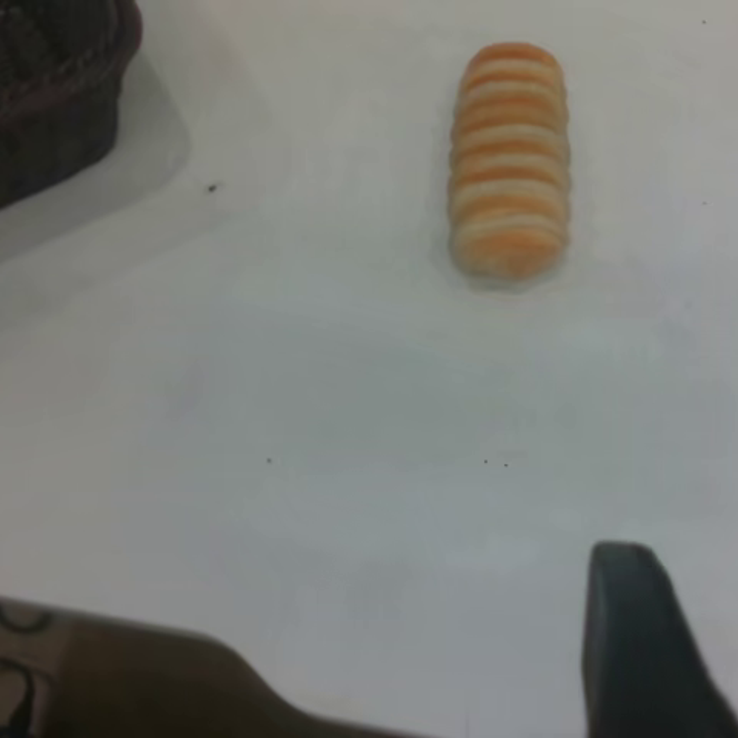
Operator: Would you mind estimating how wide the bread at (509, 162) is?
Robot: 6.3 cm.
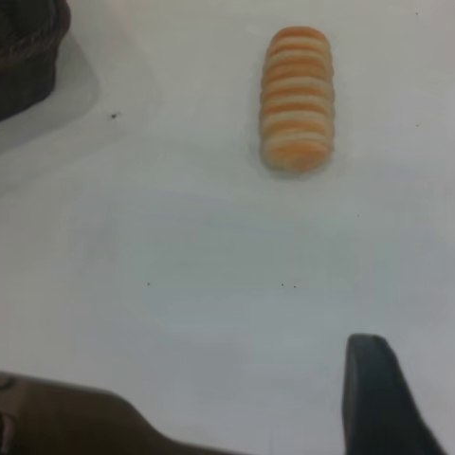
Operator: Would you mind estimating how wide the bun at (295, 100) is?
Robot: 6.3 cm.
